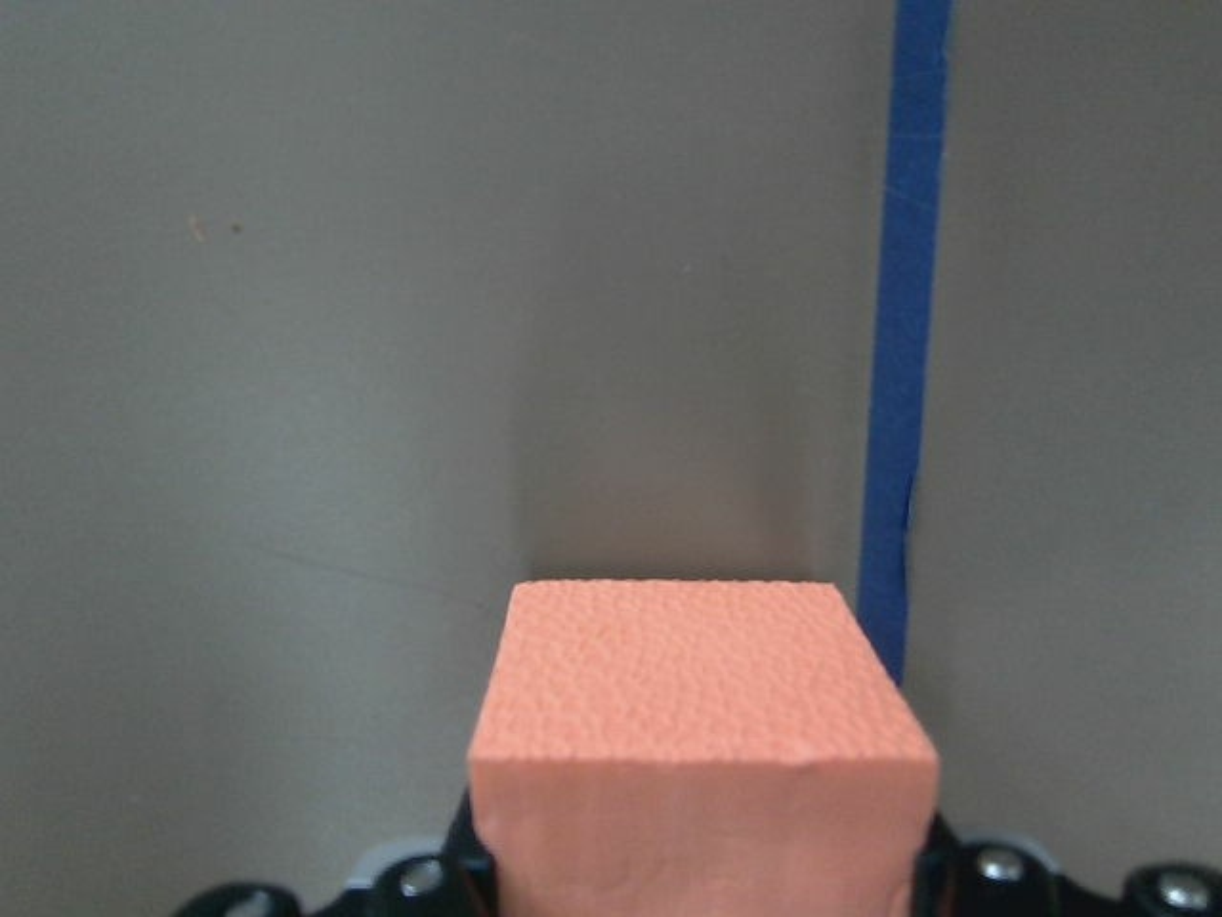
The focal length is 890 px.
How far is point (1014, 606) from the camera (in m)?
0.17
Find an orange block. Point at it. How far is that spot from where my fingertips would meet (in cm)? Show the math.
Where the fingertips would meet: pixel (681, 780), depth ≈ 16.0 cm
Orange block: pixel (697, 749), depth ≈ 11.3 cm
Ahead = object depth − fingertip depth = 11.3 − 16.0 = -4.7 cm
Right of the fingertips ≈ -0.1 cm
Down from the fingertips ≈ -2.1 cm
Total distance = √(ahead² + right² + down²) = √((-4.7)² + (-0.1)² + (-2.1)²) = 5.1 cm
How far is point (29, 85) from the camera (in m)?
0.15
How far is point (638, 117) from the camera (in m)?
0.15
